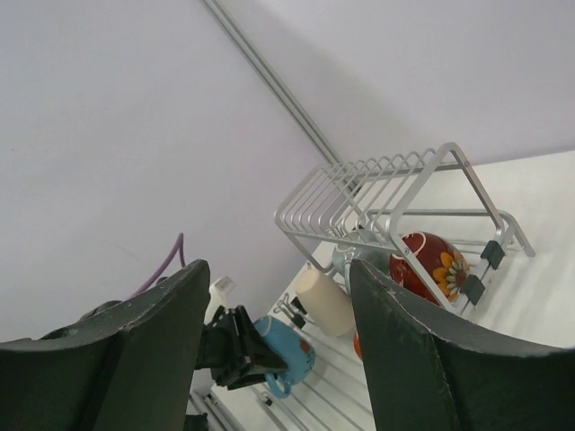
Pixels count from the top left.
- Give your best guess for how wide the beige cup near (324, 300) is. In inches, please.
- Somewhere near 2.6 inches.
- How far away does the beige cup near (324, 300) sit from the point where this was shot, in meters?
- It's 0.568 meters away.
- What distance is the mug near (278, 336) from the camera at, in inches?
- It's 22.0 inches away.
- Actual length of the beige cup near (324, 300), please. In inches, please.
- I'd say 4.9 inches.
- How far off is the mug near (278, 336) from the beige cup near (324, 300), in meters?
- Looks like 0.092 meters.
